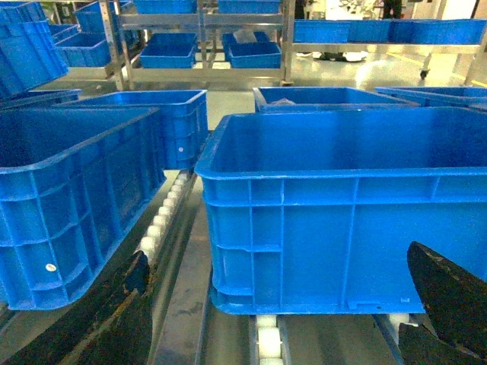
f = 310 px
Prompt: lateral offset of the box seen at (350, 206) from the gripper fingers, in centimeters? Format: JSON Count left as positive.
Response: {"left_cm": -8.1}

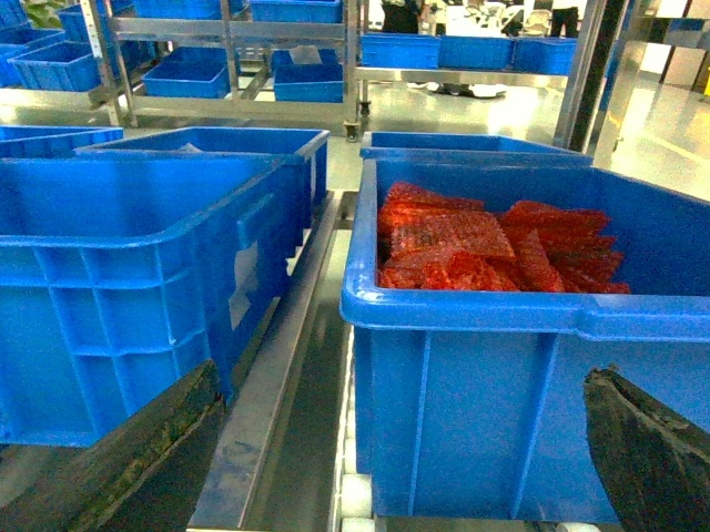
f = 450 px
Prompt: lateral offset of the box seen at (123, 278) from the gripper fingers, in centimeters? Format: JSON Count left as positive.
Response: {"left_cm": 15.5}

